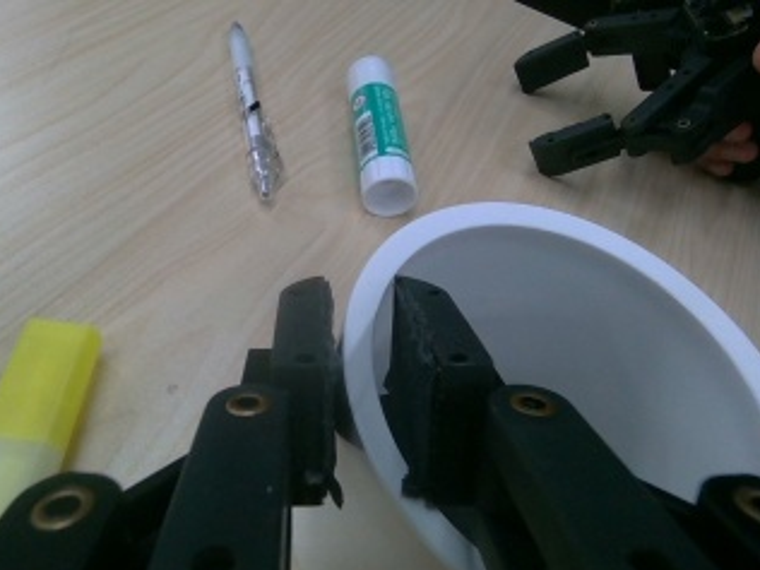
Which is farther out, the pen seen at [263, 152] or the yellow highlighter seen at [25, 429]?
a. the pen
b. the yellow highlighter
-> a
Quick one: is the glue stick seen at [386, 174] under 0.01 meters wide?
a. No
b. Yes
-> a
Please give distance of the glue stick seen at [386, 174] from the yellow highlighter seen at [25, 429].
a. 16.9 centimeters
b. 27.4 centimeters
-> a
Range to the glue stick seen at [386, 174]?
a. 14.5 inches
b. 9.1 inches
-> b
